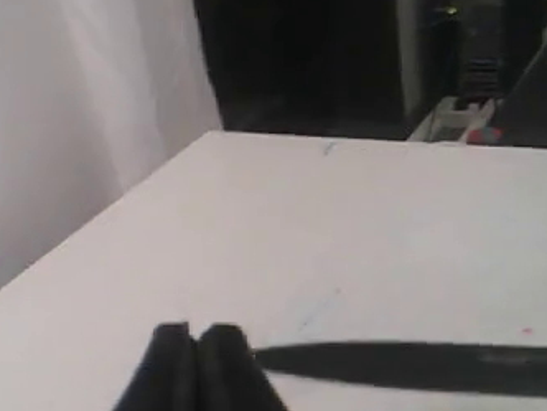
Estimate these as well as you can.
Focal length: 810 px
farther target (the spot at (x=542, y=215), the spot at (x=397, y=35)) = the spot at (x=397, y=35)
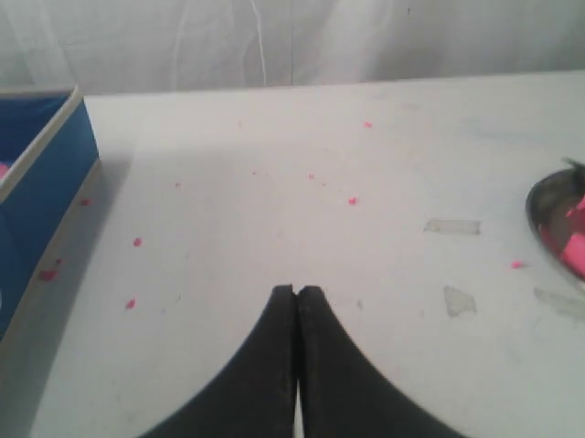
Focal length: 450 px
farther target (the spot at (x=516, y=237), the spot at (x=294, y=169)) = the spot at (x=294, y=169)
